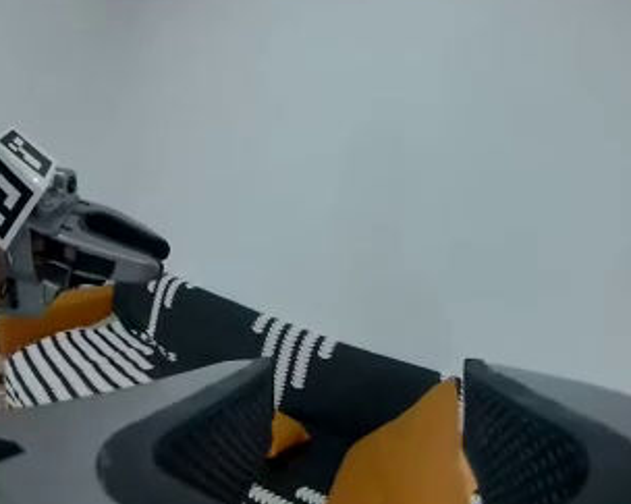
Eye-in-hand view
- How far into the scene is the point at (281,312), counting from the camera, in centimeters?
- approx. 114.2 centimeters
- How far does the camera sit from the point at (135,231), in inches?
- approx. 13.3 inches
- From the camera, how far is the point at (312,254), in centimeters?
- approx. 106.1 centimeters
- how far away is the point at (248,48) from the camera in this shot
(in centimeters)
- approx. 110.9 centimeters
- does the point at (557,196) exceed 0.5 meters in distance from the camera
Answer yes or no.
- yes
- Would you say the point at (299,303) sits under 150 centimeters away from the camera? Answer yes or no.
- yes
